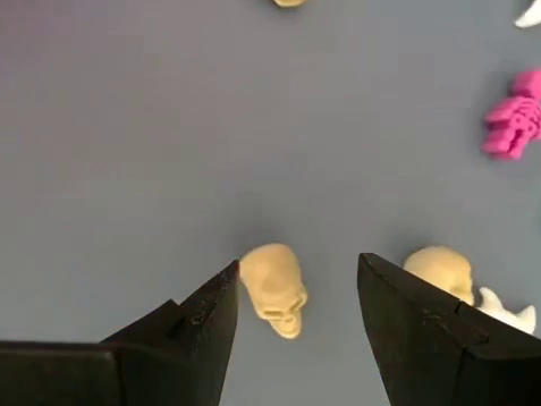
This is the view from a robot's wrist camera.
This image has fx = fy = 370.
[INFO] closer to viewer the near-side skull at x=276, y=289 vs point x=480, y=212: the near-side skull at x=276, y=289
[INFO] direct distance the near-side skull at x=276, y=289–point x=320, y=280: 3 centimetres
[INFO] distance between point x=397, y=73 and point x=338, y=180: 5 centimetres
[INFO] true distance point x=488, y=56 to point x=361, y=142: 6 centimetres
